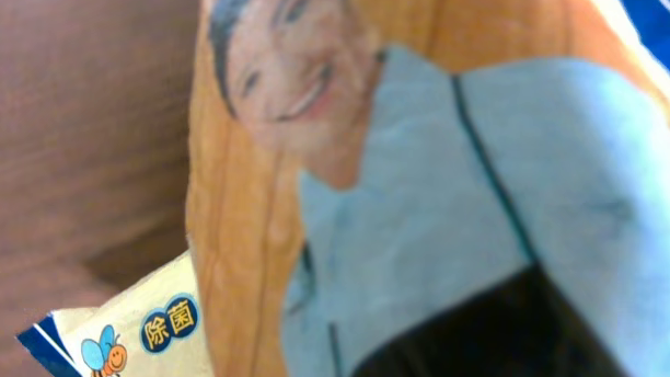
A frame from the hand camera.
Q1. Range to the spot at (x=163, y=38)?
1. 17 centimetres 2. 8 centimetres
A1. 1

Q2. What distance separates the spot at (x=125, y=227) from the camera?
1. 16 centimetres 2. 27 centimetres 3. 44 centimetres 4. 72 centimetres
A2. 1

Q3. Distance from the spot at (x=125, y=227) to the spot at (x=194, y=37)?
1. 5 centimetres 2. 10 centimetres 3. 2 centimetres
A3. 2

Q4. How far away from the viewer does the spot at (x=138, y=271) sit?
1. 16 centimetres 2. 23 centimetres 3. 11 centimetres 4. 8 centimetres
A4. 1

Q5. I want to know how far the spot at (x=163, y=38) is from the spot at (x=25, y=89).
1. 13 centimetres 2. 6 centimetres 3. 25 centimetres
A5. 2

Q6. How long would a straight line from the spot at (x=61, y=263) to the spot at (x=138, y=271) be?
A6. 3 centimetres

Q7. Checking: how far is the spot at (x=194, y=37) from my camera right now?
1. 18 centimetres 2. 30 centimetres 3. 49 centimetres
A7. 1

